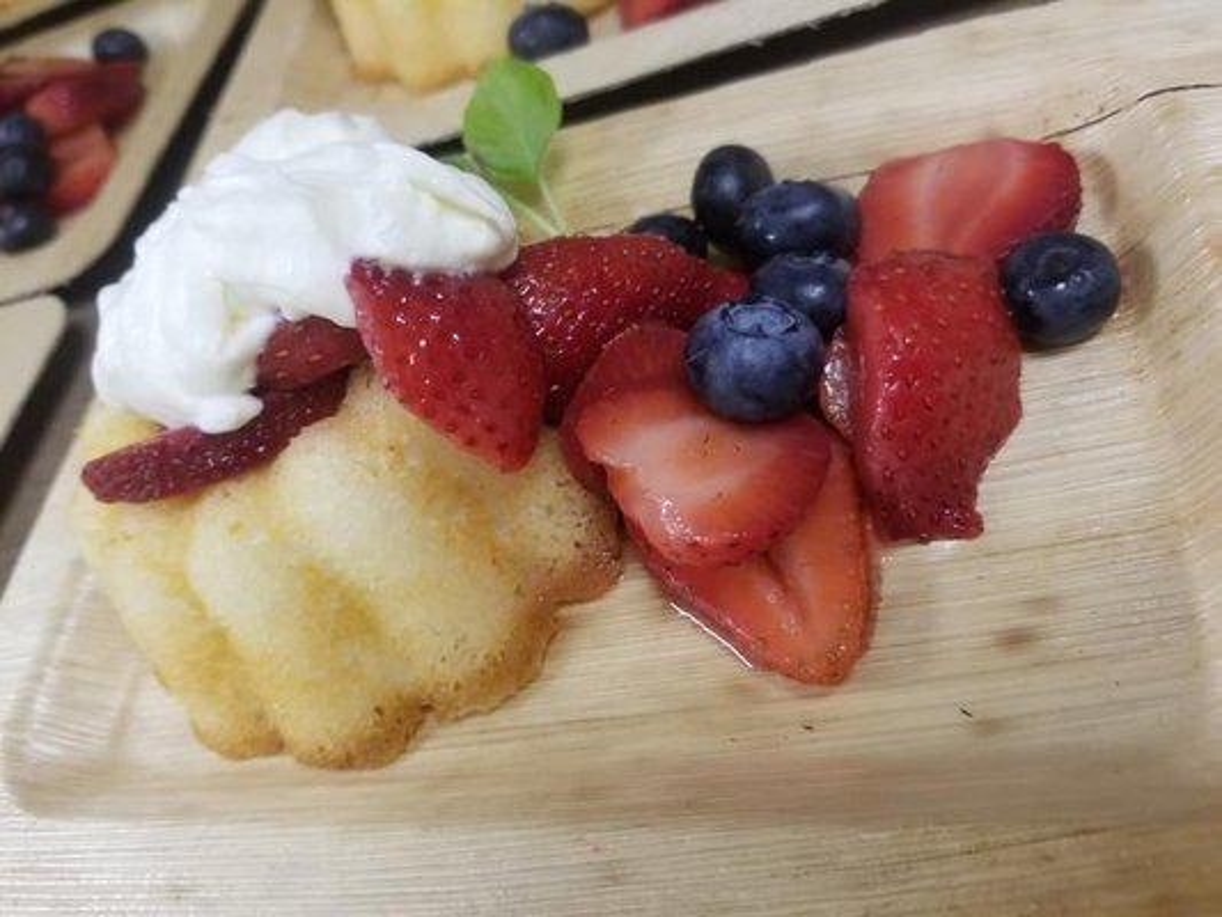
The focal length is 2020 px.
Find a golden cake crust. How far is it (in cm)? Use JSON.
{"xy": [345, 581], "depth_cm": 24.7}
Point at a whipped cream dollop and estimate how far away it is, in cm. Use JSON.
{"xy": [278, 257], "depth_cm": 23.0}
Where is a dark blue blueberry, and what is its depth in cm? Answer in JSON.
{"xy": [753, 361], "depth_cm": 23.1}
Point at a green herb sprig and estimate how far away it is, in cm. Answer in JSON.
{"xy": [514, 138], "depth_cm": 28.4}
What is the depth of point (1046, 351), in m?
0.253
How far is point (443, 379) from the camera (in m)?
0.228
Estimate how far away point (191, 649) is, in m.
0.253
